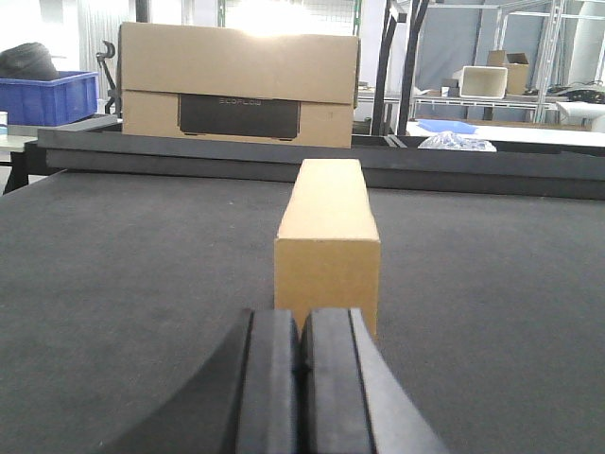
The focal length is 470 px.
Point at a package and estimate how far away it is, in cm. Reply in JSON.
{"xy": [326, 254], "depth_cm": 23.5}
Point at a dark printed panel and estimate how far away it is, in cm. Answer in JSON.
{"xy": [238, 117], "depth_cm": 92.6}
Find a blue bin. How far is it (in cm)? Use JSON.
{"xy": [53, 94], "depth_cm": 147.4}
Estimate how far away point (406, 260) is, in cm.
60.0
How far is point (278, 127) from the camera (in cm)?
93.3
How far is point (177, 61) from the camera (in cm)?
89.4
